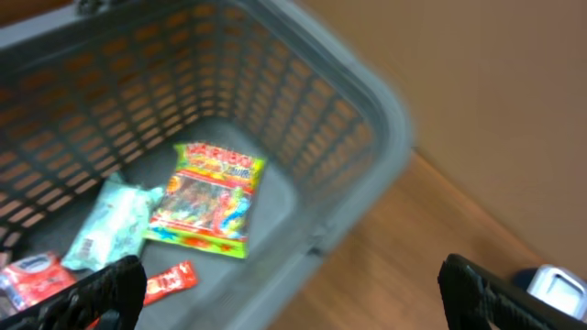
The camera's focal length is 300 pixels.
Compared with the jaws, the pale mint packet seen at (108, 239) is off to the left.
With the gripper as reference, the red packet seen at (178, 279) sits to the left.
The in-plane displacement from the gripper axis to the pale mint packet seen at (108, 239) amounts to 239 millimetres left and 180 millimetres down.
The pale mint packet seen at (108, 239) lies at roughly 379 millimetres from the camera.
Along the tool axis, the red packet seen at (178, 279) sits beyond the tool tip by 219 millimetres.
